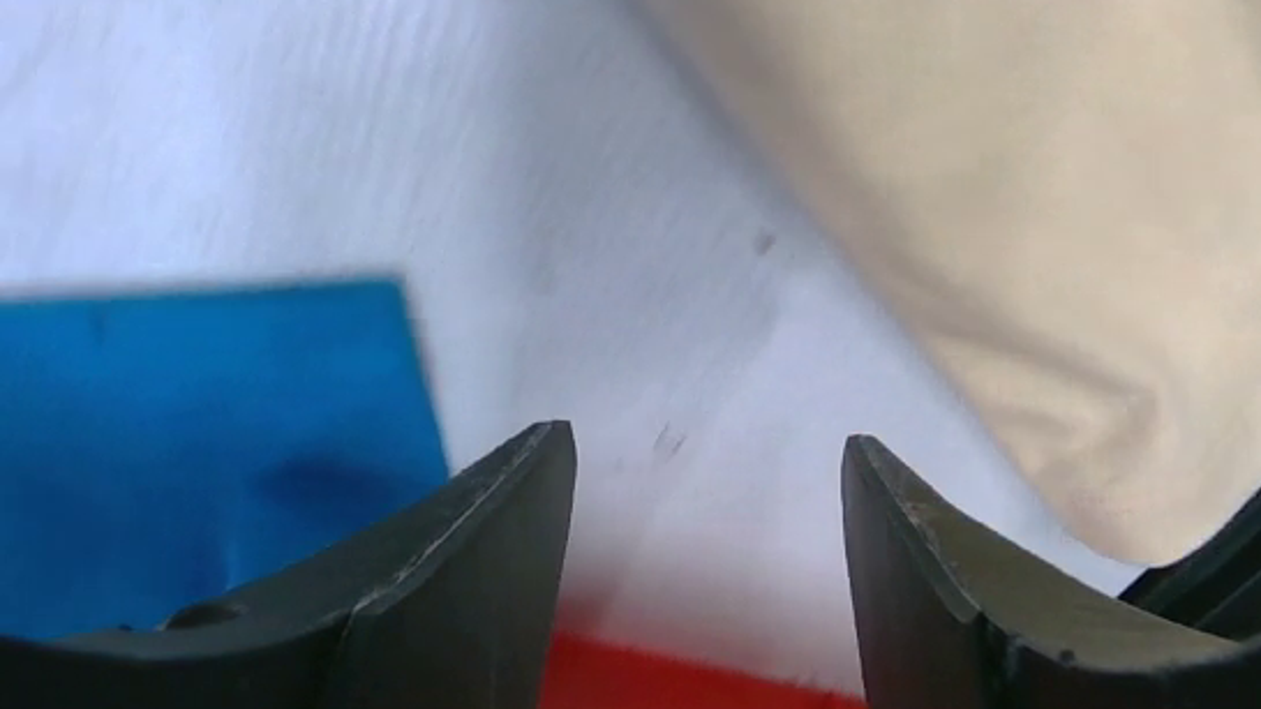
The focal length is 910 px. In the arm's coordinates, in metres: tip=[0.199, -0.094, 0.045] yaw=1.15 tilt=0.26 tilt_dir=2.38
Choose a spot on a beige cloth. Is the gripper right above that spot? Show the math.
Beige cloth: pixel (1105, 58)
Where the gripper would land: (695, 325)
Gap right in the image: about 0.071 m
Gap up in the image: about 0.050 m
Image right, in the arm's axes = (cos(yaw), sin(yaw)) = (cos(1.15), sin(1.15)) = (0.408, 0.913)
Image up, in the arm's axes = (-sin(yaw), cos(yaw)) = (-0.913, 0.408)
Move = gap right * image right + gap up * image up = 0.071 * (0.408, 0.913) + 0.050 * (-0.913, 0.408) = (-0.017, 0.085) m
Target = tip + move = (0.199, -0.094) + (-0.017, 0.085) = (0.182, -0.009) m
Length of the move = sqrt((-0.017)^2 + 0.085^2) = 0.087 m
Lined up (within 0.02 m)? 0.087 >= 0.02, so no
